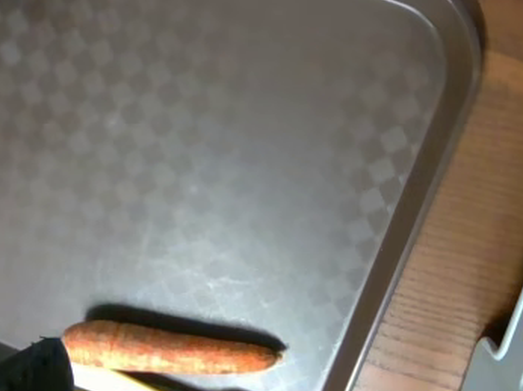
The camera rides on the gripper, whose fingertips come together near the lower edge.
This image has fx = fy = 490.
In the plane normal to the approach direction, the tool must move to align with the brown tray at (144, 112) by 0.091 m left and 0.001 m up.
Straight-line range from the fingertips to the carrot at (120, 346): 0.215 m.
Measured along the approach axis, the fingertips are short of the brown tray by 0.200 m.
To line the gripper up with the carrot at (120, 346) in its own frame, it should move 0.104 m left and 0.120 m down.
